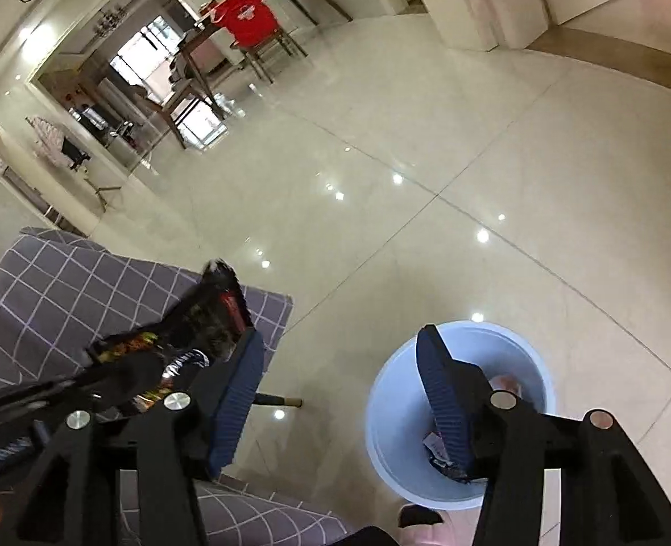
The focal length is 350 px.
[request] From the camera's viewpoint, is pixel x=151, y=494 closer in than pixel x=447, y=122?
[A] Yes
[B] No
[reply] [A]
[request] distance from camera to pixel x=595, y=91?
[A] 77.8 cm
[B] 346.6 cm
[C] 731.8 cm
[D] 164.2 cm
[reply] [A]
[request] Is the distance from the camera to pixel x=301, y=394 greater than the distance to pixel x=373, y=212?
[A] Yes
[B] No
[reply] [B]
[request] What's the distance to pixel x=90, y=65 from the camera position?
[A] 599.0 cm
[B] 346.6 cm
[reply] [B]
